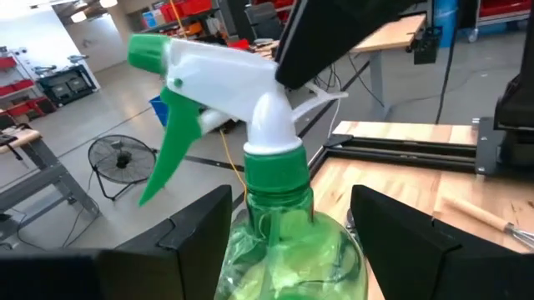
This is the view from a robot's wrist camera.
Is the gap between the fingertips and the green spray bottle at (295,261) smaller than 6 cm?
Yes.
